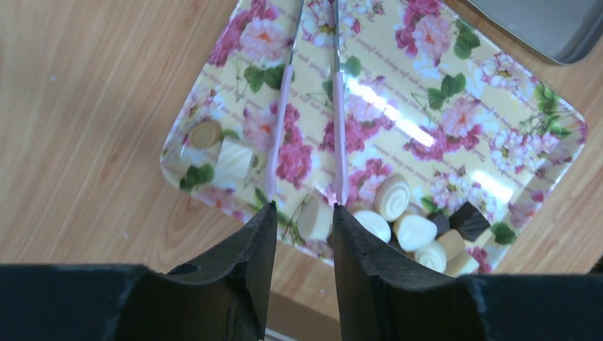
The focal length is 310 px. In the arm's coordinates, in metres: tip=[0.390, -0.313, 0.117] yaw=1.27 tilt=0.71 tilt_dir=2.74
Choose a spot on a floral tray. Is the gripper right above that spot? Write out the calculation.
Floral tray: at (459, 123)
Going straight down, the gripper lands at: (293, 172)
Error right in the image ≈ 0.137 m
Error up in the image ≈ 0.040 m
Image right, in the arm's axes = (cos(yaw), sin(yaw)) = (cos(1.27), sin(1.27)) = (0.296, 0.955)
Image up, in the arm's axes = (-sin(yaw), cos(yaw)) = (-0.955, 0.296)
Move = error right × image right + error up × image up = 0.137 × (0.296, 0.955) + 0.040 × (-0.955, 0.296) = (0.002, 0.143) m
New position = tip + move = (0.390, -0.313) + (0.002, 0.143) = (0.392, -0.170) m
Distance to move = √(0.002² + 0.143²) = 0.143 m
Lined up (within 0.02 m)? 0.143 ≥ 0.02, so no
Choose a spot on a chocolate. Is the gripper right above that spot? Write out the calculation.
Chocolate: at (470, 223)
Going straight down, the gripper lands at: (293, 172)
Error right in the image ≈ 0.152 m
Error up in the image ≈ -0.043 m
Image right, in the arm's axes = (cos(yaw), sin(yaw)) = (cos(1.27), sin(1.27)) = (0.296, 0.955)
Image up, in the arm's axes = (-sin(yaw), cos(yaw)) = (-0.955, 0.296)
Move = error right × image right + error up × image up = 0.152 × (0.296, 0.955) + (-0.043) × (-0.955, 0.296) = (0.086, 0.132) m
New position = tip + move = (0.390, -0.313) + (0.086, 0.132) = (0.476, -0.181) m
Distance to move = √(0.086² + 0.132²) = 0.158 m
Lined up (within 0.02 m)? 0.158 ≥ 0.02, so no
